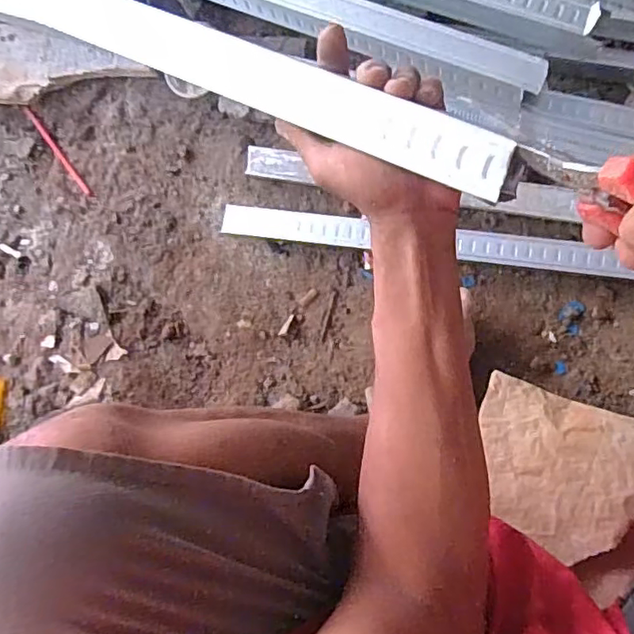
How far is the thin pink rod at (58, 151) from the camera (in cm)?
76.8
